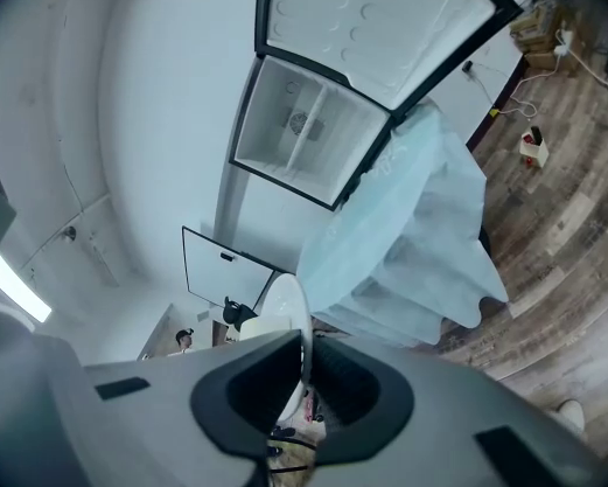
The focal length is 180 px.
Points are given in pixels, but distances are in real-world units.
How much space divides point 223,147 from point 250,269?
38.37 inches

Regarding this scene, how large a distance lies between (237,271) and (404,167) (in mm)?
1501

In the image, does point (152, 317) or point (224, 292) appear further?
point (152, 317)

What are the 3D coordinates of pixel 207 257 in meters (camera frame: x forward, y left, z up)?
(1.482, 0.882, -0.128)

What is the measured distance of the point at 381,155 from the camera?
0.495 m

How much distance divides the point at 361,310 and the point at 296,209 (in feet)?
3.619

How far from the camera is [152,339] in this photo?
6.623 feet

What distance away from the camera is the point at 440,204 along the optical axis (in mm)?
276

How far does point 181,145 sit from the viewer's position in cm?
102.9

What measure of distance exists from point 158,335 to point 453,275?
356.4 centimetres

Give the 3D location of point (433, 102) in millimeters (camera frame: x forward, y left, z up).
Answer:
(313, -329, 360)

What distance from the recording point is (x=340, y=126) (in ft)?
2.104

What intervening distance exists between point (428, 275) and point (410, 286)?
49 millimetres

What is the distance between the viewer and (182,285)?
2.294 meters

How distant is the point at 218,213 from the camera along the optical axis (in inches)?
55.94

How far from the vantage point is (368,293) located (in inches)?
14.51

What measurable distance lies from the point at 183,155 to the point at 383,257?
1461 millimetres

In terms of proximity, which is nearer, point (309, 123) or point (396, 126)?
point (396, 126)

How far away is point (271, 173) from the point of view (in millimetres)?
627

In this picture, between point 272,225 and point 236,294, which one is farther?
point 236,294

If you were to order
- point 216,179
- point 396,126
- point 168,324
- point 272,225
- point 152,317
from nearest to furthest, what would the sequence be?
1. point 396,126
2. point 216,179
3. point 272,225
4. point 152,317
5. point 168,324

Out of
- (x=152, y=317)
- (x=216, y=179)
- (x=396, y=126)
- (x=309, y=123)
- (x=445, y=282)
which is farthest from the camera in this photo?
(x=152, y=317)

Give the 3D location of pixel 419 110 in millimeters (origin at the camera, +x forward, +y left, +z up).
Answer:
(345, -302, 348)
